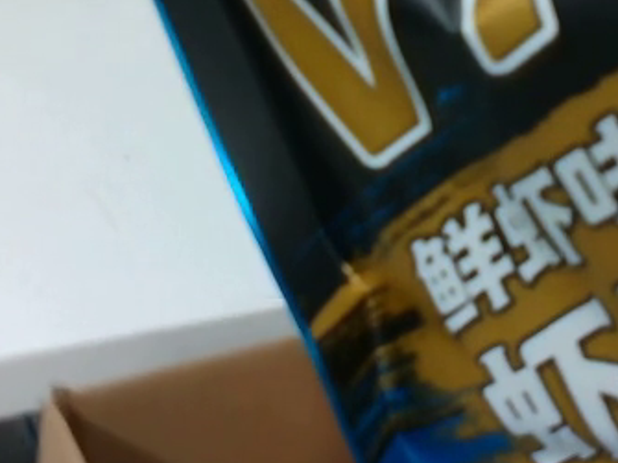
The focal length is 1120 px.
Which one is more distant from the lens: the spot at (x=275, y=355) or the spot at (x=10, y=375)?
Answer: spot at (x=10, y=375)
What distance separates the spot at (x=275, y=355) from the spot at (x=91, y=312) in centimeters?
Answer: 14.0
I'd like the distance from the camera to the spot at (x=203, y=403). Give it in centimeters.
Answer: 40.5
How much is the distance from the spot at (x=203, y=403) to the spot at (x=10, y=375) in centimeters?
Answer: 14.8
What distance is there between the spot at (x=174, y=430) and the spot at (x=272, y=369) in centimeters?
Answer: 4.2
